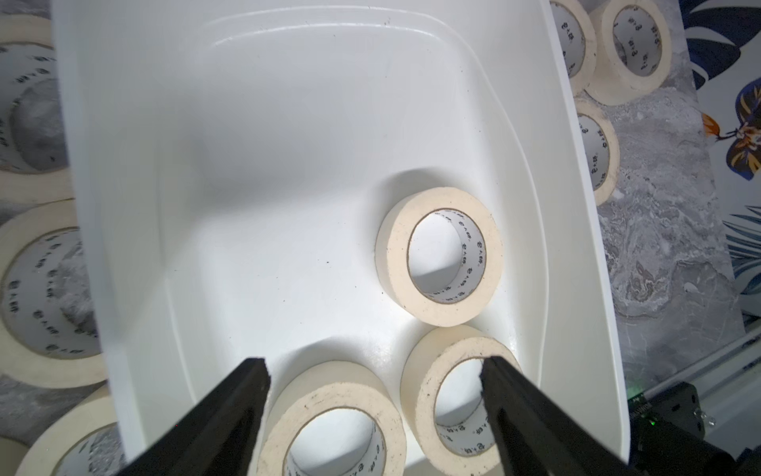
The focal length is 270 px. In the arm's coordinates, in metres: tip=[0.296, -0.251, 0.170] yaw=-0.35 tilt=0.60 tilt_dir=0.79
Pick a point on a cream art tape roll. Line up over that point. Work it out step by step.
Cream art tape roll: at (448, 306)
Spot straight below the gripper: (329, 294)
Error right in the image ≈ 0.100 m
Error up in the image ≈ -0.009 m
Image right, in the arm's axes = (cos(yaw), sin(yaw)) = (cos(-0.35), sin(-0.35)) = (0.939, -0.343)
Image up, in the arm's axes = (-sin(yaw), cos(yaw)) = (0.343, 0.939)
Move = error right × image right + error up × image up = 0.100 × (0.939, -0.343) + (-0.009) × (0.343, 0.939) = (0.091, -0.043) m
Target = tip + move = (0.296, -0.251) + (0.091, -0.043) = (0.387, -0.294) m
Distance to move = √(0.091² + (-0.043)²) = 0.101 m
Already lined up (within 0.02 m)? 0.101 ≥ 0.02, so no
